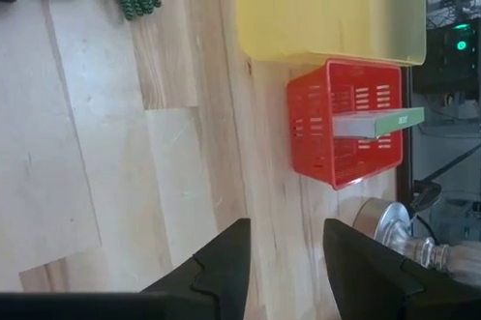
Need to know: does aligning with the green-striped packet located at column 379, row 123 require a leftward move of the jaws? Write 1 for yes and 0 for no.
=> 0
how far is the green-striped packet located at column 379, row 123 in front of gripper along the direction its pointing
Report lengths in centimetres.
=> 16.6
